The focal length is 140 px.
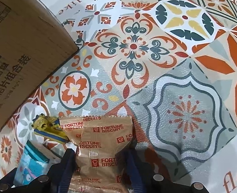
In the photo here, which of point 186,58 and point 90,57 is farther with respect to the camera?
point 90,57

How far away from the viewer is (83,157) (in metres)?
0.100

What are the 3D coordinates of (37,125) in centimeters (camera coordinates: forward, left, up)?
(13.8, 9.2, -3.1)

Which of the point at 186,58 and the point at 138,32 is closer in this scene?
the point at 186,58

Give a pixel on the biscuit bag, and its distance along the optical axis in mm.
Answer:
(100, 152), 101 mm

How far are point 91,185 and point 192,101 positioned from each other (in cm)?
12.5

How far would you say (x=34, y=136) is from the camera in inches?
6.69

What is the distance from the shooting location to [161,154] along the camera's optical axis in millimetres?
124

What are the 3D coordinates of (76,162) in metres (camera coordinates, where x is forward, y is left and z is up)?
(0.102, 0.034, -0.054)

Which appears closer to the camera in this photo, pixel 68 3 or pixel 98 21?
pixel 98 21

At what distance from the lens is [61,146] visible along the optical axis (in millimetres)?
154

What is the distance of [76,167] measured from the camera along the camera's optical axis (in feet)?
0.335

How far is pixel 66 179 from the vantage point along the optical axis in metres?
0.077

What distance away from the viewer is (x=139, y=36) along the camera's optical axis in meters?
0.163

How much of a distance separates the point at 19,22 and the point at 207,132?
0.211m

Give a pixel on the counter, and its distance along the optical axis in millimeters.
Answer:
[200, 99], 127 millimeters

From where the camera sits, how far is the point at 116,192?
0.101 metres

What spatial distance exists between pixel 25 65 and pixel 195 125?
0.658 ft

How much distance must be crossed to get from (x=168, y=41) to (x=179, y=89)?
60mm
